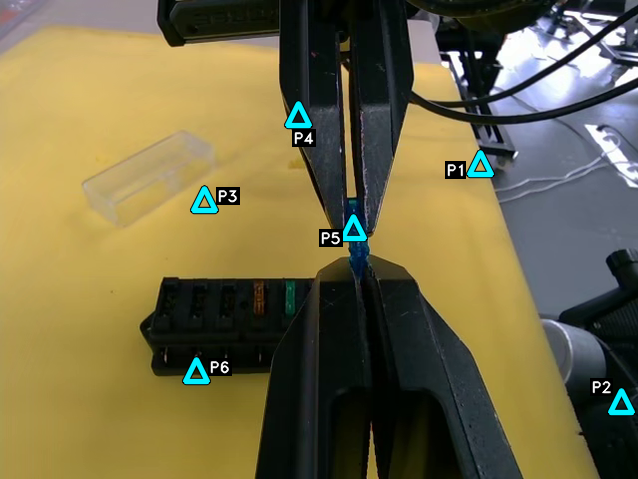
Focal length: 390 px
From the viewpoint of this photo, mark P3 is 29.1 cm away.
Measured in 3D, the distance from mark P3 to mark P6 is 13.5 cm.
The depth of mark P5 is 8.7 cm.
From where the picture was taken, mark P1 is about 35.7 cm away.
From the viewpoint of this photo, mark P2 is 29.1 cm away.
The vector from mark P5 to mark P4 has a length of 3.0 cm.
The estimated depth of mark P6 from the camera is 19.8 cm.
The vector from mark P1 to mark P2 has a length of 21.9 cm.
